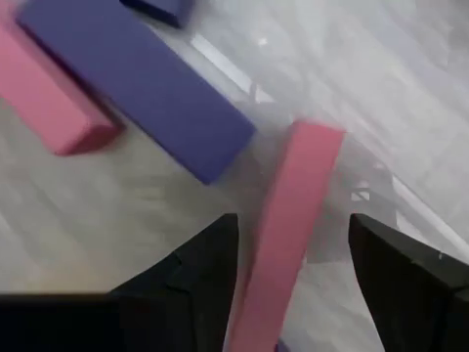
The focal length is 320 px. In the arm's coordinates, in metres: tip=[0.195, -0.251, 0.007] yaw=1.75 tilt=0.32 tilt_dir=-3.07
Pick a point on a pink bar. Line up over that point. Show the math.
Pink bar: at (288, 211)
Where the gripper would land: (291, 229)
Gap right in the picture ≈ -0.002 m
Gap up in the picture ≈ 0.006 m
Picture right, in the arm's axes = (cos(yaw), sin(yaw)) = (cos(1.75), sin(1.75)) = (-0.178, 0.984)
Picture up, in the arm's axes = (-sin(yaw), cos(yaw)) = (-0.984, -0.178)
Move = gap right × picture right + gap up × picture up = -0.002 × (-0.178, 0.984) + 0.006 × (-0.984, -0.178) = (-0.006, -0.003) m
Goal = tip + move = (0.195, -0.251) + (-0.006, -0.003) = (0.189, -0.254) m
Distance to move = √((-0.006)² + (-0.003)²) = 0.007 m
Lined up to begin with (within 0.02 m)? 0.007 < 0.02, so yes
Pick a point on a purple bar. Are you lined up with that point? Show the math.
Purple bar: at (143, 83)
Where the gripper would land: (291, 229)
Gap right in the picture ≈ -0.047 m
Gap up in the picture ≈ 0.047 m
Picture right, in the arm's axes = (cos(yaw), sin(yaw)) = (cos(1.75), sin(1.75)) = (-0.178, 0.984)
Picture up, in the arm's axes = (-sin(yaw), cos(yaw)) = (-0.984, -0.178)
Move = gap right × picture right + gap up × picture up = -0.047 × (-0.178, 0.984) + 0.047 × (-0.984, -0.178) = (-0.038, -0.055) m
Goal = tip + move = (0.195, -0.251) + (-0.038, -0.055) = (0.157, -0.306) m
Distance to move = √((-0.038)² + (-0.055)²) = 0.067 m
Lined up (within 0.02 m)? 0.067 ≥ 0.02, so no
